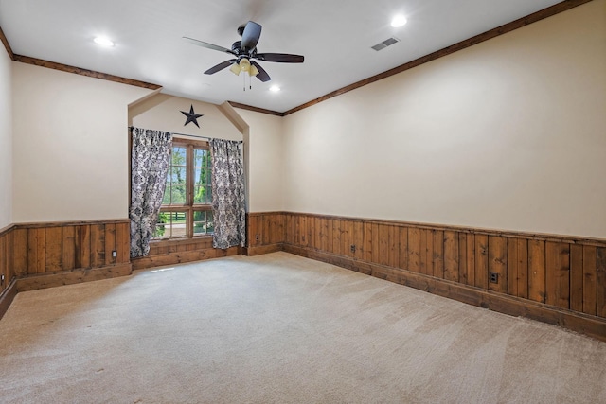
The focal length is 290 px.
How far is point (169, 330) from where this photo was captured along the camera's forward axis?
2.76 meters

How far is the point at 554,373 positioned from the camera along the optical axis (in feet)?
6.91

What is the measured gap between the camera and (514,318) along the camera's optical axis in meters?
3.02

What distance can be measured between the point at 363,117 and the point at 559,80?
2453 millimetres

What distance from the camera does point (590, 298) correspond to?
2650 millimetres

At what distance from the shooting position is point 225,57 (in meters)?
3.95

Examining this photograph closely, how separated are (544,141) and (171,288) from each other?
477cm

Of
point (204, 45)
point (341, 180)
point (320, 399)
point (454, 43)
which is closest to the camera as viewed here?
point (320, 399)

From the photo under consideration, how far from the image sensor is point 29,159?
3.93 metres

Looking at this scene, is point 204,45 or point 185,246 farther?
point 185,246

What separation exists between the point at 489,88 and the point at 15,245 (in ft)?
20.5

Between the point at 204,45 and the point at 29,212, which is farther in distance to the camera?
the point at 29,212

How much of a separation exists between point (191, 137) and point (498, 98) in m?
4.94

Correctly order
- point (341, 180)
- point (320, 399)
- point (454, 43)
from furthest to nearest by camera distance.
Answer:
point (341, 180)
point (454, 43)
point (320, 399)

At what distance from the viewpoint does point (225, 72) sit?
4312mm

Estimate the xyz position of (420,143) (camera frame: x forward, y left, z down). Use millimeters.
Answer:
(3947, -1619, -806)

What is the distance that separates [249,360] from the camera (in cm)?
225

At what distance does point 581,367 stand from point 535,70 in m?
2.74

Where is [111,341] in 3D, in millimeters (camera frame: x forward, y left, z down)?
(2555, 1704, 1237)

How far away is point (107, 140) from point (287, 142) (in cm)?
335

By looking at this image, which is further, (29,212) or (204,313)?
(29,212)

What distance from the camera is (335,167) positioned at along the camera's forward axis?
5285mm

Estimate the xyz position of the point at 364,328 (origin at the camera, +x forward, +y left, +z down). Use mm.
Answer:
(2789, -593, 1231)
